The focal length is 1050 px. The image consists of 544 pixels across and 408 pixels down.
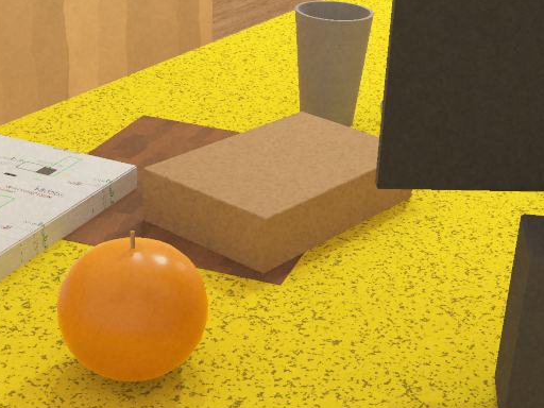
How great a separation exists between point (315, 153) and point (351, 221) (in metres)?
0.064

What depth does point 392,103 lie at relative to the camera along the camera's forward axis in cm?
59.1

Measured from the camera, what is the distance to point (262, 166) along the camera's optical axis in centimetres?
78.7

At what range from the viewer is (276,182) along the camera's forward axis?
761 millimetres

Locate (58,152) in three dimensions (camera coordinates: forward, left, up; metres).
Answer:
(0.854, 0.171, 0.041)

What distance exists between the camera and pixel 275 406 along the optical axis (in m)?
0.585

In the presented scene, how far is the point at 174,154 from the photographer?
2.989 ft

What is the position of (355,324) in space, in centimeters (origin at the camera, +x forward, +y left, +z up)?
(66.8, -5.4, -7.7)

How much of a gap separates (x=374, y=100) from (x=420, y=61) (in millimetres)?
490

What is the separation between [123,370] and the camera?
572 mm

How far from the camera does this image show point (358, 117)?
3.351ft

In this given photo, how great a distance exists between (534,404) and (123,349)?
22.3 cm

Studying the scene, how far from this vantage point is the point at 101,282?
0.565 m
